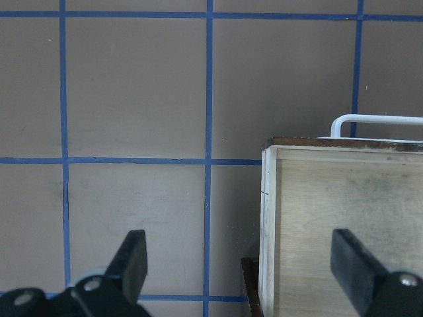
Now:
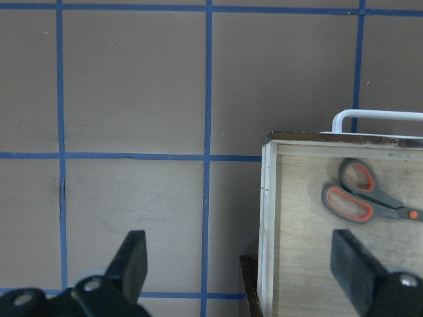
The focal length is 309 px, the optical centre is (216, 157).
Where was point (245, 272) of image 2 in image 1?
[246, 275]
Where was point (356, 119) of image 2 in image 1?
[355, 124]
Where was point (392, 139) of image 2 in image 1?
[390, 143]
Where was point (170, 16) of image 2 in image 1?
[171, 22]
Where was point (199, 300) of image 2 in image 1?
[201, 302]
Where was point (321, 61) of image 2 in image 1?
[320, 66]
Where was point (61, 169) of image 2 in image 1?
[64, 173]
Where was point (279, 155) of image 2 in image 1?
[279, 159]
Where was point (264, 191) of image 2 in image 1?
[264, 195]
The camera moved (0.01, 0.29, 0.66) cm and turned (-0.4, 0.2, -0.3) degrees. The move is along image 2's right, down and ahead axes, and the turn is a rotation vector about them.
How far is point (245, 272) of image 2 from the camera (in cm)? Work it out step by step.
Match in image 1: (246, 275)
Lens distortion: small
With the camera's turn undone = (246, 275) rotated by (0.4, -0.2, 0.3) degrees = (244, 273)
Shift in x = 244 - 245 = -1 px, too small to triangulate
Depth ≈ 45.8 cm
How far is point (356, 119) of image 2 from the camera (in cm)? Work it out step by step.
Match in image 1: (355, 124)
Lens distortion: small
With the camera's turn undone = (355, 124) rotated by (0.4, -0.2, 0.3) degrees = (354, 123)
Shift in y = 123 - 119 = 4 px, too small to triangulate
Depth ≈ 50.5 cm
